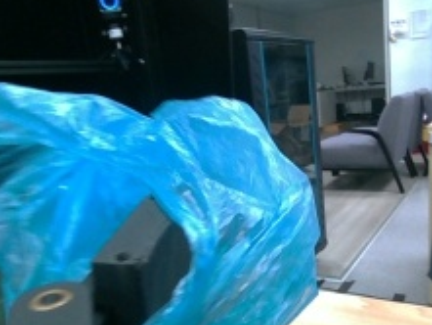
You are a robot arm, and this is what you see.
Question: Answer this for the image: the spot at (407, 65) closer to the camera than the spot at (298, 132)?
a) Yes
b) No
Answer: b)

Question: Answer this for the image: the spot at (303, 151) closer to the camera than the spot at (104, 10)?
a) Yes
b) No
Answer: b)

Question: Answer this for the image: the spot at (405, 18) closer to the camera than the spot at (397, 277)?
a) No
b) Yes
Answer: a)

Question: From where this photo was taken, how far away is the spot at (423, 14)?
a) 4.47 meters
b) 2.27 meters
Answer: a)

